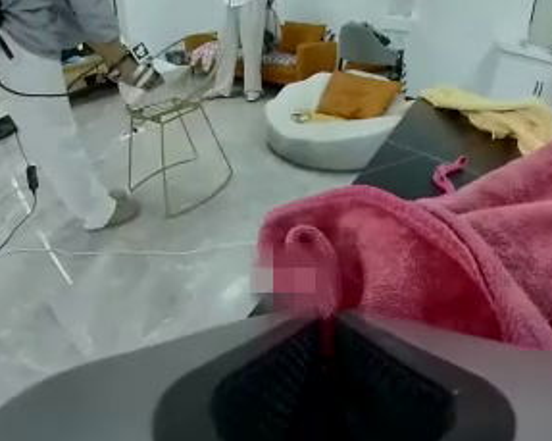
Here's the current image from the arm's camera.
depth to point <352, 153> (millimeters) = 1571
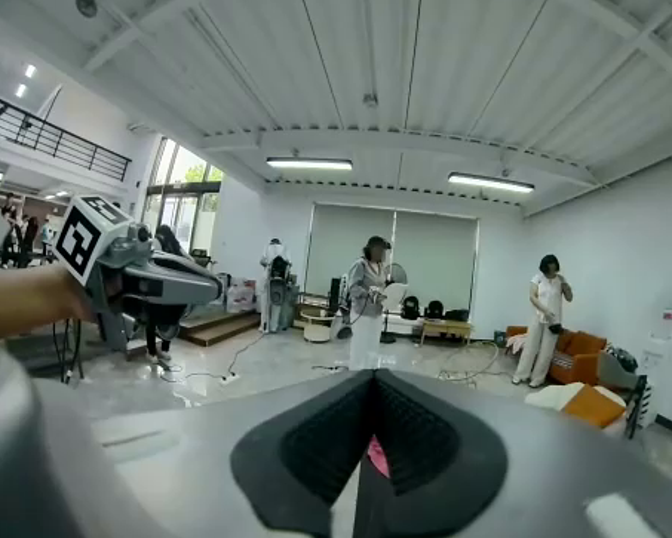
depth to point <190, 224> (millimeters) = 5963
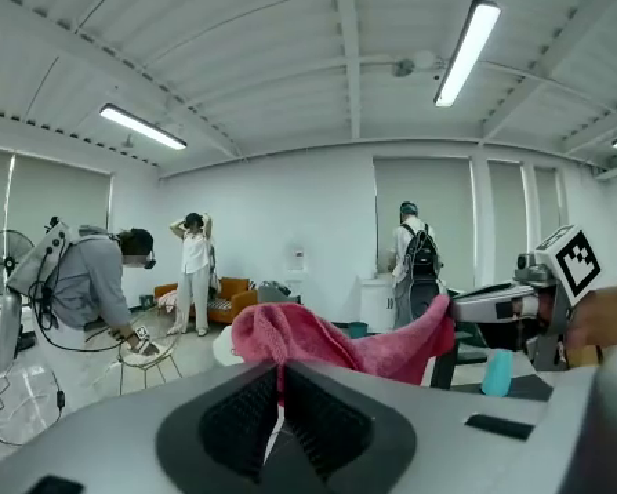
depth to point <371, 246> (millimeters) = 3067
